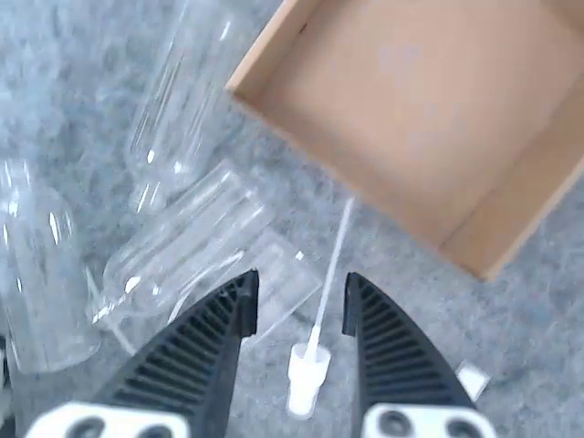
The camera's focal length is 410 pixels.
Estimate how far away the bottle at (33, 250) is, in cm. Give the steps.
Real span ≈ 12.9 cm
Opposite edges: (13, 160), (61, 369)
Apparent span = √((61 − 13)² + (369 − 160)²) = 214 px
Depth = focal length × real span / apparent span = 410 × 12.9 / 214 = 24.7 cm
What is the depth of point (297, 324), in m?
0.255
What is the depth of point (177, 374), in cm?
8.9
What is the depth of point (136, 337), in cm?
25.3
